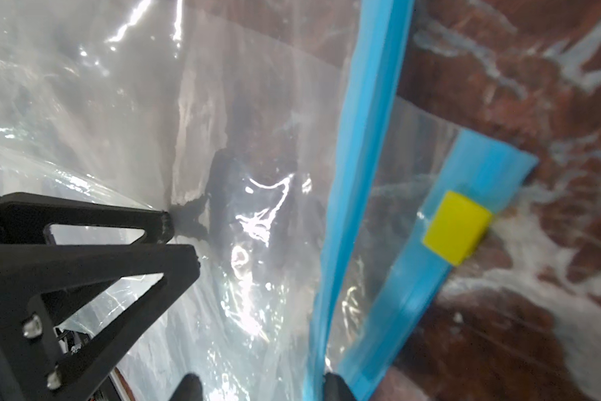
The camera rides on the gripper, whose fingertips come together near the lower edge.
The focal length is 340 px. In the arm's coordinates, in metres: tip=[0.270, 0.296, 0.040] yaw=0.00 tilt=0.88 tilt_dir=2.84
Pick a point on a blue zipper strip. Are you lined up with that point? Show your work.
Blue zipper strip: pixel (487, 169)
Going straight down, the gripper lands at: (320, 347)
Error right in the image ≈ 0.038 m
Error up in the image ≈ 0.060 m
Image right, in the arm's axes = (cos(yaw), sin(yaw)) = (cos(0.00), sin(0.00)) = (1.000, 0.000)
Image up, in the arm's axes = (-sin(yaw), cos(yaw)) = (0.000, 1.000)
Move = error right · image right + error up · image up = 0.038 · (1.000, 0.000) + 0.060 · (0.000, 1.000) = (0.038, 0.060) m
New position = tip + move = (0.270, 0.296) + (0.038, 0.060) = (0.308, 0.356) m
Distance to move = √(0.038² + 0.060²) = 0.071 m
Lined up (within 0.02 m)? 0.071 ≥ 0.02, so no
